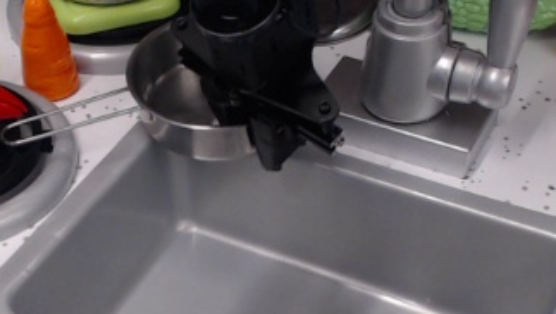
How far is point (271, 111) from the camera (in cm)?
49.8
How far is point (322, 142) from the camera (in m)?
0.493
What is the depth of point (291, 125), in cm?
50.3
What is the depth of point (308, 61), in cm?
48.9
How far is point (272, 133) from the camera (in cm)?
50.1
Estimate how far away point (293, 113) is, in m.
0.499
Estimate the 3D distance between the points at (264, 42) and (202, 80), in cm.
5.7
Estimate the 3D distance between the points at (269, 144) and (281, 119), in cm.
2.2
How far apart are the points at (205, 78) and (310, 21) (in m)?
0.060
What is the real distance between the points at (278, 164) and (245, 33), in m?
0.098
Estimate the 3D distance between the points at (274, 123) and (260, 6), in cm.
6.6
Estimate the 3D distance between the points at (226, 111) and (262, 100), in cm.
2.7
